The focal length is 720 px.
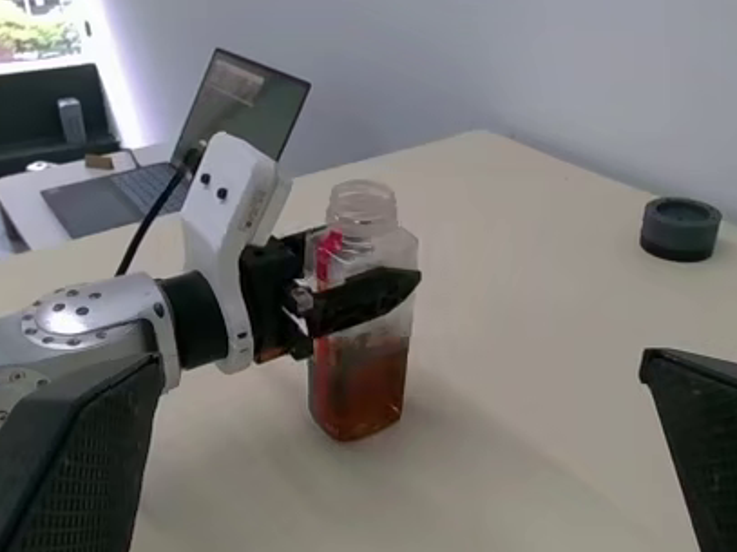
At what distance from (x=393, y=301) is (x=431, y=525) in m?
0.121

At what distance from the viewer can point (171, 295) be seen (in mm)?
324

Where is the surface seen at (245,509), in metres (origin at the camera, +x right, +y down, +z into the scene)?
(-0.068, 0.129, 0.383)

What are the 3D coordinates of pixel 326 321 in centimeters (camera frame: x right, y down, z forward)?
(-2.1, 2.3, 34.8)

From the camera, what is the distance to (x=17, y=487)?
0.062m

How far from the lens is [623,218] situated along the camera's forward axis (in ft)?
2.282

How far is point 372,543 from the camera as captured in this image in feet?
1.196

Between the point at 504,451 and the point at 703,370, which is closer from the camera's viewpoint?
the point at 703,370

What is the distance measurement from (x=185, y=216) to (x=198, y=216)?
1.1 cm

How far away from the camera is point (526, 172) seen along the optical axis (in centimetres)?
79.2

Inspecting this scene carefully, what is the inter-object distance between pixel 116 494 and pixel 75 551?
0.012 metres

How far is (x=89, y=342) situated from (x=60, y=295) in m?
0.034

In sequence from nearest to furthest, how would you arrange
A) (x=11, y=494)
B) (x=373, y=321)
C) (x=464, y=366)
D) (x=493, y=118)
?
1. (x=11, y=494)
2. (x=373, y=321)
3. (x=464, y=366)
4. (x=493, y=118)

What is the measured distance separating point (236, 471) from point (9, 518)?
36.4cm

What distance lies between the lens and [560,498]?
1.283 ft

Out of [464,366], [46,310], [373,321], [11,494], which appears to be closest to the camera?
[11,494]

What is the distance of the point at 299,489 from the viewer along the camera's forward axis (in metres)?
0.395

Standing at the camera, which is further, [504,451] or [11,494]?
[504,451]

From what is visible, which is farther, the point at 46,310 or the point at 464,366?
the point at 464,366

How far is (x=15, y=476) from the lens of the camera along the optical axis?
0.063 metres

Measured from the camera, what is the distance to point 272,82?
988 mm

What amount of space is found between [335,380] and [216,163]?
0.146 metres

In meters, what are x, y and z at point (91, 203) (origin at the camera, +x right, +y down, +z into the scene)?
(-0.378, -0.098, 0.957)
